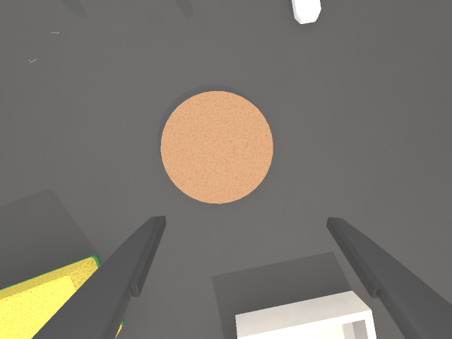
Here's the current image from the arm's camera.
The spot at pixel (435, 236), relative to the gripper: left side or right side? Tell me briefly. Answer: Right, I think.
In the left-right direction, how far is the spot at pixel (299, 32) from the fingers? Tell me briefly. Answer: 5.2 centimetres to the right.
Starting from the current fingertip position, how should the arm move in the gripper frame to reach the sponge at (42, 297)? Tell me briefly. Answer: 13.4 centimetres to the left, 7.9 centimetres down and 2.1 centimetres forward, gripper frame.
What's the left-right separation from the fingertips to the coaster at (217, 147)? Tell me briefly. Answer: Something like 1.6 centimetres to the left.
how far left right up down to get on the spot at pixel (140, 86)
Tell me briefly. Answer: Adjust 7.9 centimetres to the left and 4.9 centimetres up.
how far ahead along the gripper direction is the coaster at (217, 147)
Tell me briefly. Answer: Estimated 9.4 centimetres.
